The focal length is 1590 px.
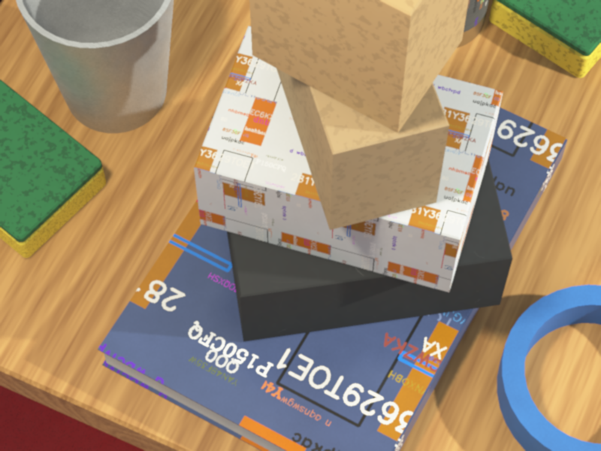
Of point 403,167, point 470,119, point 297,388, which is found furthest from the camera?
point 297,388

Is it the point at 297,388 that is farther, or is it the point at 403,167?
the point at 297,388

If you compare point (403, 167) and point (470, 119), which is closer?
point (403, 167)

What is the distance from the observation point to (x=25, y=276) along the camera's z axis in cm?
85.9

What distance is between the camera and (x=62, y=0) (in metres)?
0.870

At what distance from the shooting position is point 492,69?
0.919 meters

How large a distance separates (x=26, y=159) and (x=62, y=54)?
7.6cm

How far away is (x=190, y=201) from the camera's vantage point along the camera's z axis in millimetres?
879

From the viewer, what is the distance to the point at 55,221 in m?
0.860

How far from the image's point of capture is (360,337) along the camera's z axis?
818 millimetres

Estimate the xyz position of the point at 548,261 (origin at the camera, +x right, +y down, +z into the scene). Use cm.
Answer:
(13.5, 2.0, 86.3)

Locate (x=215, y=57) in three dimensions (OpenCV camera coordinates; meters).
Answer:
(-0.049, -0.098, 0.922)

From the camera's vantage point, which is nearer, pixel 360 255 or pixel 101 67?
pixel 360 255

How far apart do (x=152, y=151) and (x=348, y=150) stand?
0.853 feet

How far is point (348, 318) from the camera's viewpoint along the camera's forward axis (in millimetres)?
811

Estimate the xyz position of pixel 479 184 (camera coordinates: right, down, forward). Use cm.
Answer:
(8.8, -2.0, 78.2)

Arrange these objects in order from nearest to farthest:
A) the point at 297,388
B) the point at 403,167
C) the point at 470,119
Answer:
1. the point at 403,167
2. the point at 470,119
3. the point at 297,388

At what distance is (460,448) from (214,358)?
135 mm

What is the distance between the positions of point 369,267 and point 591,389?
0.487 ft

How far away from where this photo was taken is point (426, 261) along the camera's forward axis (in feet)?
2.445

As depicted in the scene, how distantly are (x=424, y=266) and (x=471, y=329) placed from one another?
10.7cm

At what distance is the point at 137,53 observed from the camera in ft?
2.686

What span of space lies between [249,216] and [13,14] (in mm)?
258
